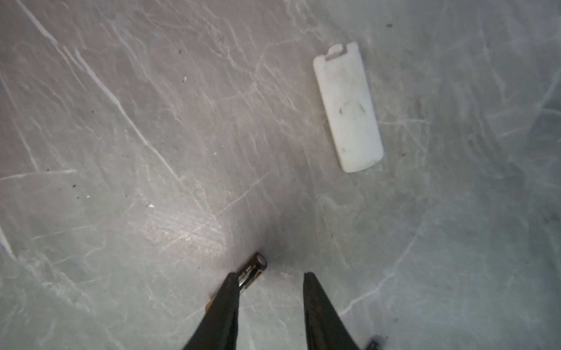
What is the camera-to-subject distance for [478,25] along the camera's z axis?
11.2 cm

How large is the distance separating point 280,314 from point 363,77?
138 millimetres

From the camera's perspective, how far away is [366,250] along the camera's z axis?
0.12 metres

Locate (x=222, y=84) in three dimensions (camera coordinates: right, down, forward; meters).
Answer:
(-0.032, -0.047, 0.107)

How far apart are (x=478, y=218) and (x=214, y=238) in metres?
0.16

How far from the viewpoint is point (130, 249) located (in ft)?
0.38

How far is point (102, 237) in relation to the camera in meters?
0.11

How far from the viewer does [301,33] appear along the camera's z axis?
10.7 centimetres

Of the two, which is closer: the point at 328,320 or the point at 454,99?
the point at 328,320

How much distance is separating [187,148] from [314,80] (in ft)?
0.26

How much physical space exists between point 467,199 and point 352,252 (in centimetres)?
7.5

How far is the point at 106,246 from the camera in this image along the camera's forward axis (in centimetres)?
11.4

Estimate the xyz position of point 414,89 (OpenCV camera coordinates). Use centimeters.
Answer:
(7.6, -4.6, 11.4)

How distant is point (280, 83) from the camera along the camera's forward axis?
10.9 centimetres

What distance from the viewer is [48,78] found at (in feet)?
0.33

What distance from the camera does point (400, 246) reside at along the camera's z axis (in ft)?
0.41

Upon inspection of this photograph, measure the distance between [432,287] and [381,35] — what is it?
0.14 meters

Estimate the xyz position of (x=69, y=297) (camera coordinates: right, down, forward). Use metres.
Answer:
(-0.127, 0.069, 0.117)

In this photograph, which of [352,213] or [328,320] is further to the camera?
[352,213]

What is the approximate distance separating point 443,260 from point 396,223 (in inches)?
1.49
